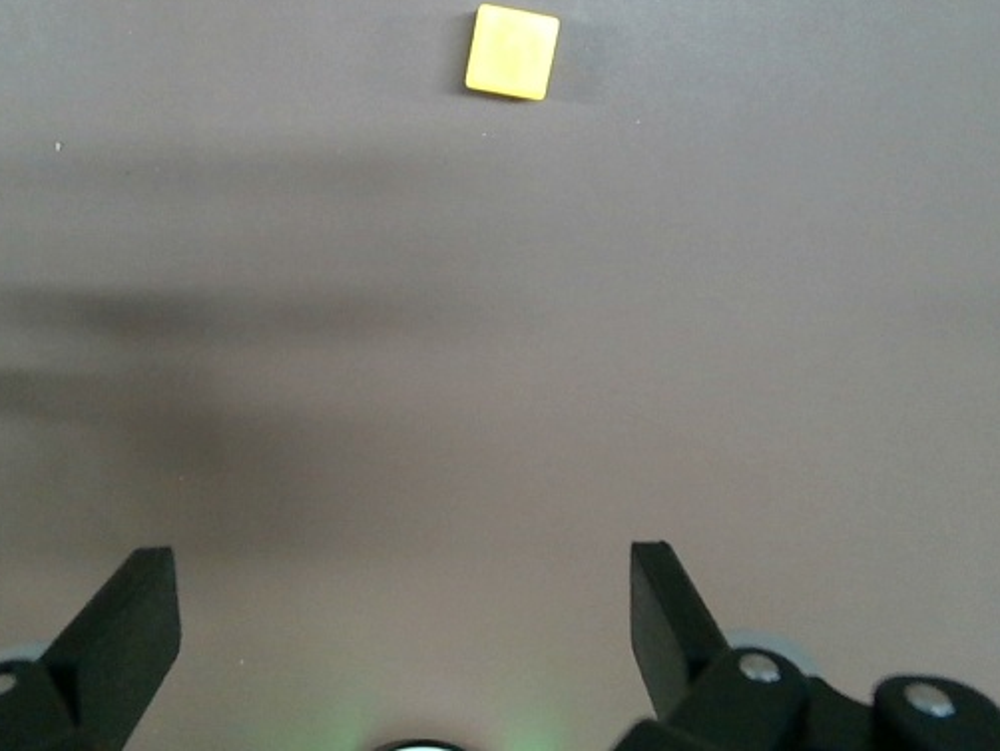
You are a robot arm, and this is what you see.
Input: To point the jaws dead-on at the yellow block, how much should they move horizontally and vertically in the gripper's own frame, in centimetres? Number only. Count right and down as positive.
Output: 5.0, -15.9
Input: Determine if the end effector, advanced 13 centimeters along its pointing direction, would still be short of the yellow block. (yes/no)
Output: Yes.
